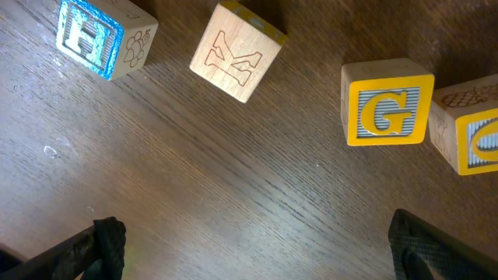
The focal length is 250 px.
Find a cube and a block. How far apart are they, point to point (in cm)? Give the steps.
Cube: at (386, 85), depth ≈ 10.0 cm
Block: at (241, 43), depth ≈ 10.4 cm
Difference in the image plane ≈ 6.1 cm
Depth difference = 10.4 − 10.0 = 0.4 cm
Straight-line distance = √(difference in the image plane² + depth difference²) = √(6.1² + 0.4²) = 6.1 cm
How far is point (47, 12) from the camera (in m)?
0.145
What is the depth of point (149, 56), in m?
0.145
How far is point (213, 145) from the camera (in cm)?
16.6
